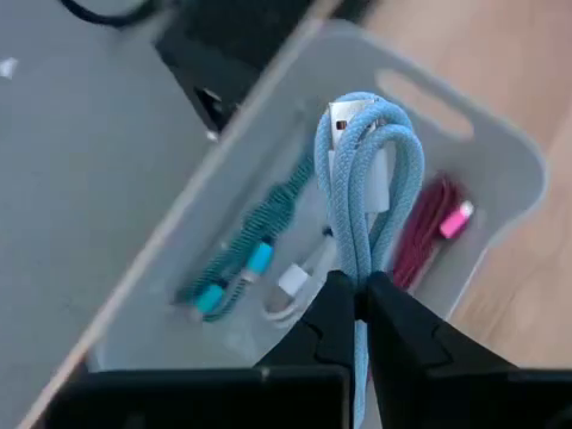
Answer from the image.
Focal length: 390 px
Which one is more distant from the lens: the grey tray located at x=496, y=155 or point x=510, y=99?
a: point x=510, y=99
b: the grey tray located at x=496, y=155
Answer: a: point x=510, y=99
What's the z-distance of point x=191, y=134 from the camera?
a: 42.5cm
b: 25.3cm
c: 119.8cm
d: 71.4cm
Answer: b: 25.3cm
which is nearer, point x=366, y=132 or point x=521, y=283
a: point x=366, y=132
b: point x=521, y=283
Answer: a: point x=366, y=132
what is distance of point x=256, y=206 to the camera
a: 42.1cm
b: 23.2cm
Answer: b: 23.2cm
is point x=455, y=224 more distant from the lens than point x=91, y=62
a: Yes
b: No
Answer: b: No
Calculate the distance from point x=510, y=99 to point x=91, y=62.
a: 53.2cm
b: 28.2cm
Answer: b: 28.2cm
